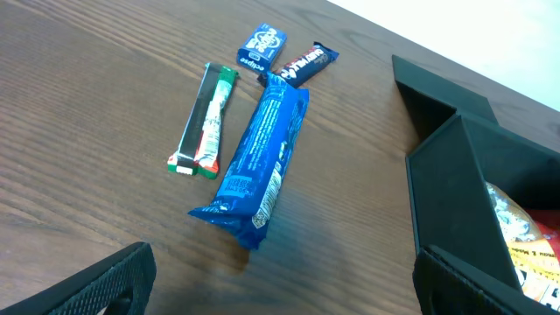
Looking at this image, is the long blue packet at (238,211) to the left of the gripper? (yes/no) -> Yes.
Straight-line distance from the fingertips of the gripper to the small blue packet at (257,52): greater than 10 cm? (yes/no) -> Yes.
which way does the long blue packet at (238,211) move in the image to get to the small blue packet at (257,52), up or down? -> up
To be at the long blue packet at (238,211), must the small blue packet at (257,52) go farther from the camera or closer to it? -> closer
